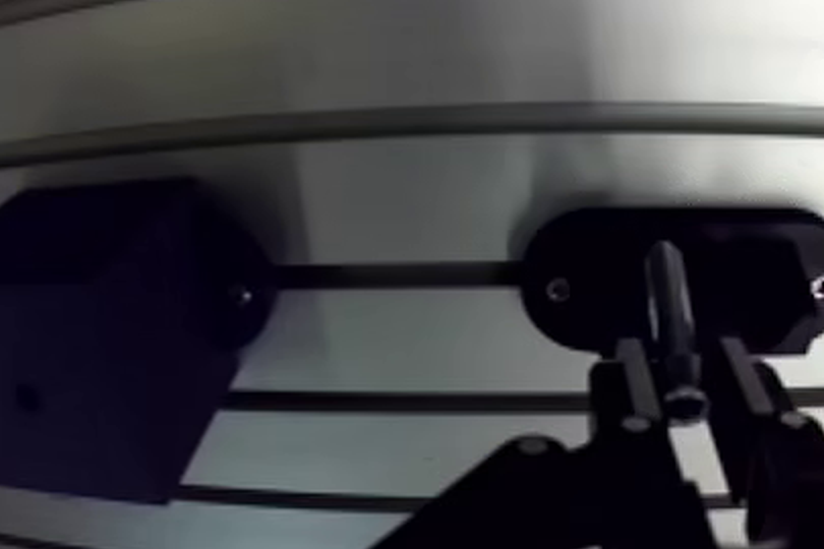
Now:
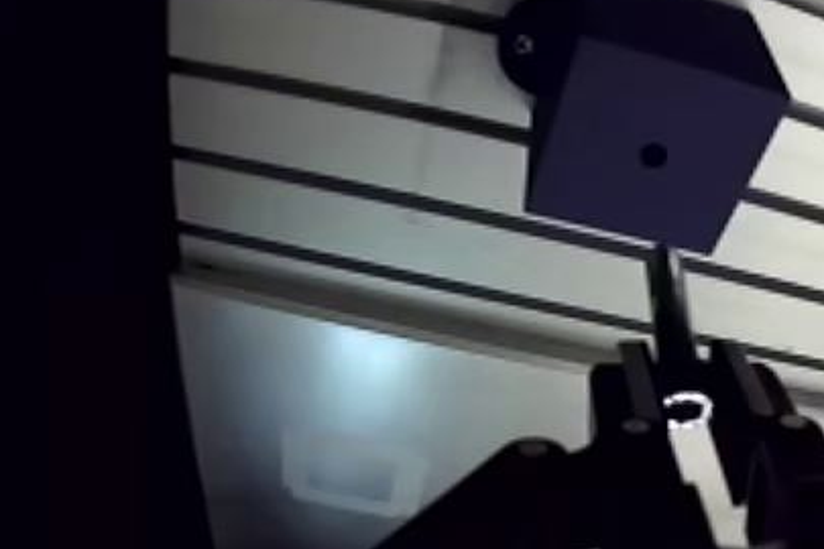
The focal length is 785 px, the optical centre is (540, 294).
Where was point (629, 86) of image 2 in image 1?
out of view
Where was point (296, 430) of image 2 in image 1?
out of view
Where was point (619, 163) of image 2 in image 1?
[12, 415]
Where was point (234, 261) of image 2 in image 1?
out of view
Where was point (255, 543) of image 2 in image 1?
out of view
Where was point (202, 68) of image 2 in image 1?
out of view
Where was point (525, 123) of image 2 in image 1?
hidden
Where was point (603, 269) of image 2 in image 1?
[251, 523]
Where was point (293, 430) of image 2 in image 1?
out of view
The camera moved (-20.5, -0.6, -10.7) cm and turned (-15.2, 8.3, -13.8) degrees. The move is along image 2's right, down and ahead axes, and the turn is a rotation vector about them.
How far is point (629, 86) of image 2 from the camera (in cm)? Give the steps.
In image 1: out of view, so can't triangulate
Depth by eye ≈ 24.7 cm
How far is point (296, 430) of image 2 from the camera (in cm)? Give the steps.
In image 1: out of view, so can't triangulate
Depth by eye ≈ 48.6 cm
